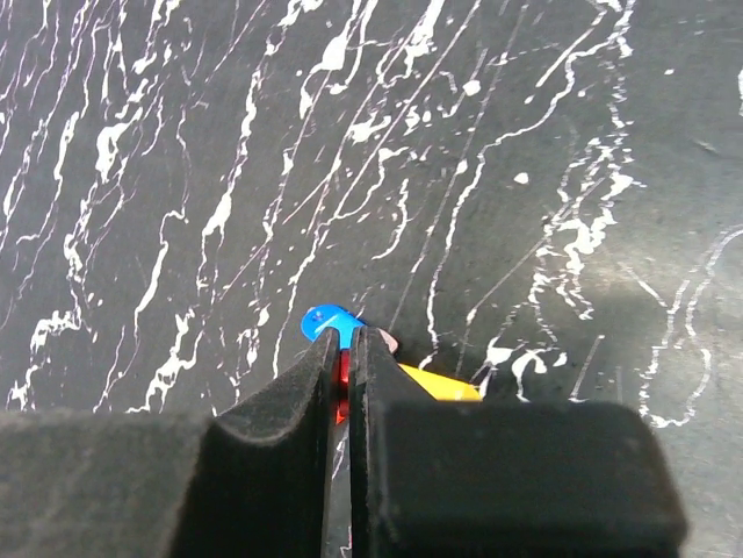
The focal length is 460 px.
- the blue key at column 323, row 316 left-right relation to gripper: Left
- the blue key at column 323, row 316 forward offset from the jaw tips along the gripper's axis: 1.8 inches
